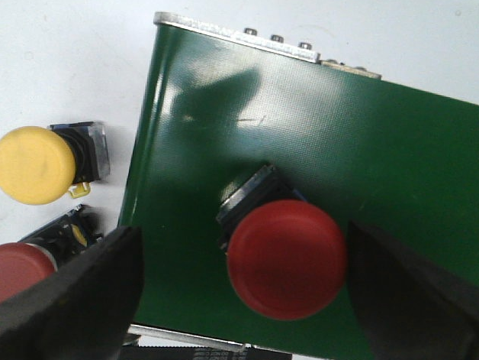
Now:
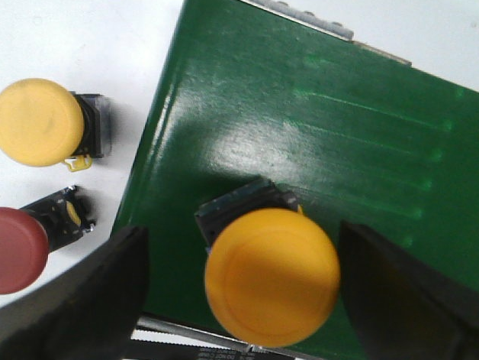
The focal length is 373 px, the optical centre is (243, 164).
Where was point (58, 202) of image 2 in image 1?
[64, 227]
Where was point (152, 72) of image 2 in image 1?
[141, 93]
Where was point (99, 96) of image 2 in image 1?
[92, 124]
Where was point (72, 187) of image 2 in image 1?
[77, 208]
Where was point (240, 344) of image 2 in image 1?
[236, 345]
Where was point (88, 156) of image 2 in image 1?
[86, 183]
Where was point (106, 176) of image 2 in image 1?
[108, 194]
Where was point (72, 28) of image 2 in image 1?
[61, 59]
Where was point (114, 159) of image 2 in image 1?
[114, 177]
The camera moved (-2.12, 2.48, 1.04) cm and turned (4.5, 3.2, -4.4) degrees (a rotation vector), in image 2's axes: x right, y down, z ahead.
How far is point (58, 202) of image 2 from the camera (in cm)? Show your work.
Match in image 1: (64, 227)
Lens distortion: small
Corrected for the turn = (64, 227) rotated by (-4.5, -3.2, 4.4) degrees = (29, 244)
Shift in y = 244 - 202 = 42 px
Pixels from centre = 244 - 164 = 80 px
Depth = (focal length * move down - pixels from centre * move ahead) / shift = (373 * 2.48 - 80 * 1.04) / 42 = (925.04 - 83.2) / 42 = 841.84 / 42 = 20.0 cm
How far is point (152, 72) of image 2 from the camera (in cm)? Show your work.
Match in image 1: (141, 93)
Lens distortion: small
Corrected for the turn = (141, 93) rotated by (-4.5, -3.2, 4.4) degrees = (124, 114)
Shift in y = 114 - 72 = 42 px
Pixels from centre = 114 - 164 = -50 px
Depth = (focal length * move down - pixels from centre * move ahead) / shift = (373 * 2.48 - (-50) * 1.04) / 42 = (925.04 - (-52)) / 42 = 977.04 / 42 = 23.3 cm
